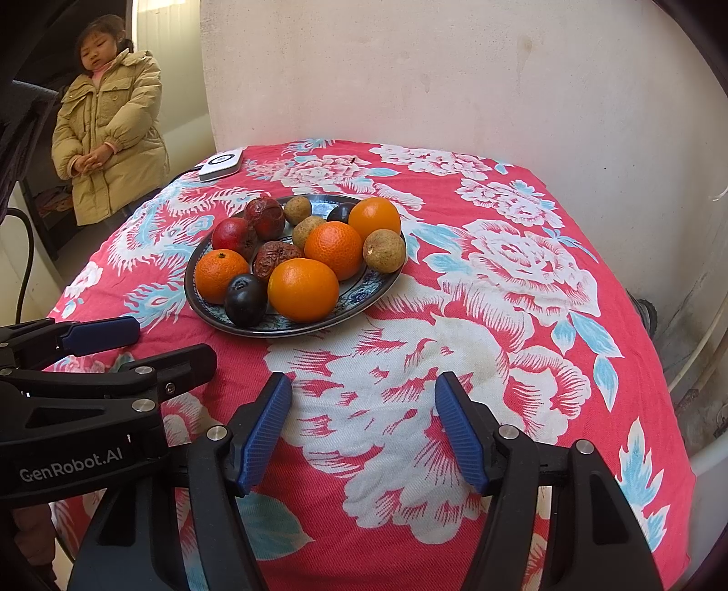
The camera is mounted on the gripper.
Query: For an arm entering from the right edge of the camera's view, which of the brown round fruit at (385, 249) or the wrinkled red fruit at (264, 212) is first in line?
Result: the brown round fruit
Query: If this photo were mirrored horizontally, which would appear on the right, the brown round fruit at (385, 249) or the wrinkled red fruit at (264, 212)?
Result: the wrinkled red fruit
